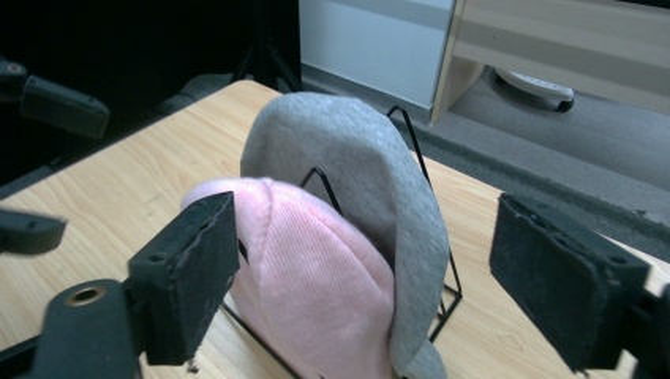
Point to the pink hat, then give the depth in inches.

(316, 277), 6.7 inches

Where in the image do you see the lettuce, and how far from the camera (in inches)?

I can't find the lettuce in this picture.

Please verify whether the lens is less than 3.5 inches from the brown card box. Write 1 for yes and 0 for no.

There isn't a brown card box in this view.

